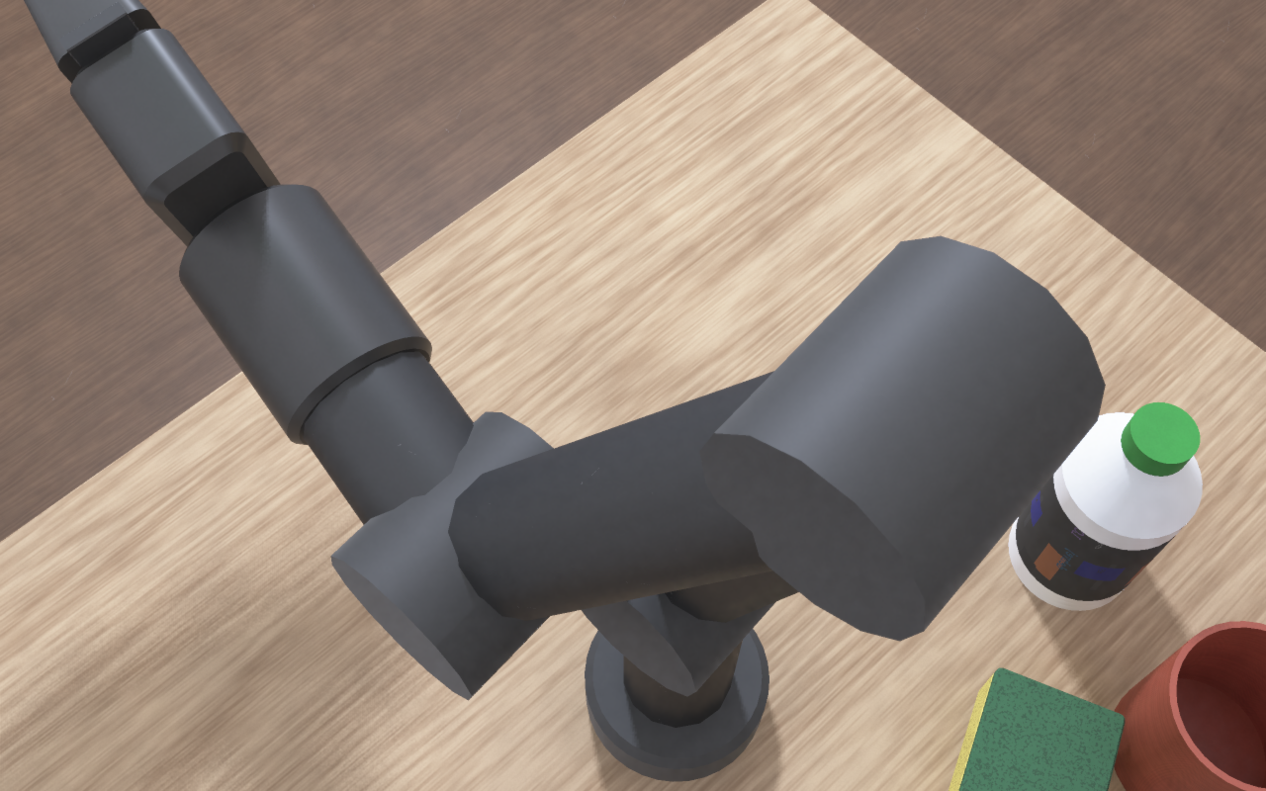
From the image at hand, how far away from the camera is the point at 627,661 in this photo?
600 mm

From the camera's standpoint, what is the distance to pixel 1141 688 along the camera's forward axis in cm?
63.8

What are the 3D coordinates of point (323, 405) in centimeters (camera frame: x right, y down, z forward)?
(-10.5, 0.4, 46.1)

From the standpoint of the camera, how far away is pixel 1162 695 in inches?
23.66

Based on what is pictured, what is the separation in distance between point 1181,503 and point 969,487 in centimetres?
35.3

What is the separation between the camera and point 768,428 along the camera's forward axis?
30.3cm

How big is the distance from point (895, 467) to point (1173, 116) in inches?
64.80

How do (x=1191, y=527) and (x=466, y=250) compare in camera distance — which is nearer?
(x=1191, y=527)

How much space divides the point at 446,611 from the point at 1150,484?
1.100 feet

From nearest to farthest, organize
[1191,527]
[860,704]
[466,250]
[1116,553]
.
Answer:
[1116,553]
[860,704]
[1191,527]
[466,250]

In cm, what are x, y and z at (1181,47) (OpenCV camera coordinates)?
(73.6, -46.7, 181.4)

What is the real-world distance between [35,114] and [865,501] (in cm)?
171.8

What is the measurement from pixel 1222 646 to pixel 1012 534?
11.8 cm

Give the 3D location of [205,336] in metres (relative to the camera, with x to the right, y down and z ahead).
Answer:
(-0.504, -0.069, 1.593)

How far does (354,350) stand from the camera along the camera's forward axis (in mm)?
459

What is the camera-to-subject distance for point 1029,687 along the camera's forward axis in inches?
25.18

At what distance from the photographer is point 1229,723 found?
2.190ft

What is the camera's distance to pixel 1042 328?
0.313 m

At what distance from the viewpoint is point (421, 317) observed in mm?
779

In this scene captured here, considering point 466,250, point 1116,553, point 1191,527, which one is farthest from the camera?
point 466,250

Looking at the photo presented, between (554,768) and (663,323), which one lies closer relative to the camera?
(554,768)

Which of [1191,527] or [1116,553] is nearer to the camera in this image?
[1116,553]

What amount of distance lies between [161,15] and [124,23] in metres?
1.500
